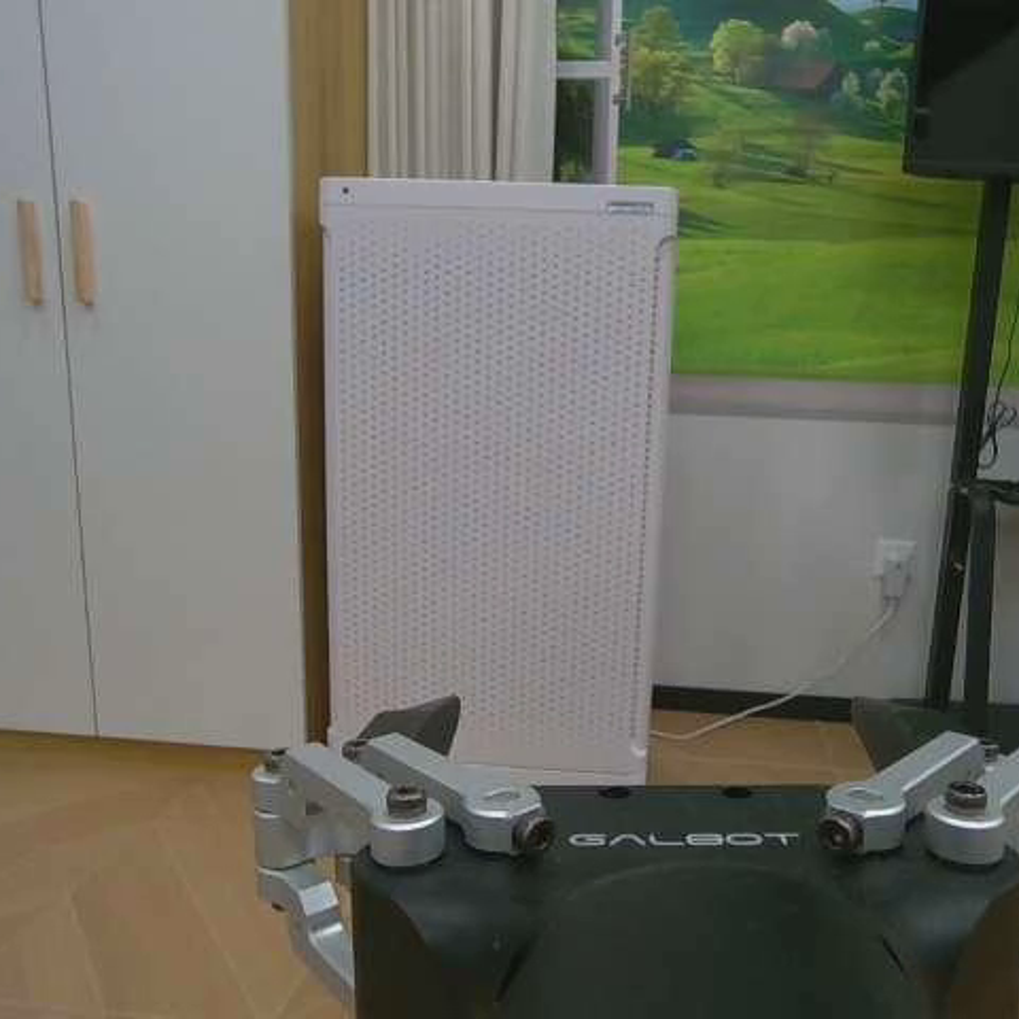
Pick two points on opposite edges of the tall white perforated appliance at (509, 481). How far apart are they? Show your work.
Physical size ~ 54.9 cm
Edges: (327, 477), (660, 485)
Size in the image = sqrt((660 - 327)**2 + (485 - 477)**2) = 333 px
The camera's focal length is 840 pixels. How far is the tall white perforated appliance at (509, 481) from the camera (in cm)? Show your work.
Distance from the camera = focal length * physical size / size in the image = 840 * 54.9 / 333 = 138.5 cm
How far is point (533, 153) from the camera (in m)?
1.631
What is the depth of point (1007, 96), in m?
1.426
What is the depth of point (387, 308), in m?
1.318
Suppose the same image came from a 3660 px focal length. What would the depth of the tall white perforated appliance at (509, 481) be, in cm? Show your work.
Distance from the camera = focal length * physical size / size in the image = 3660 * 54.9 / 333 = 603.4 cm
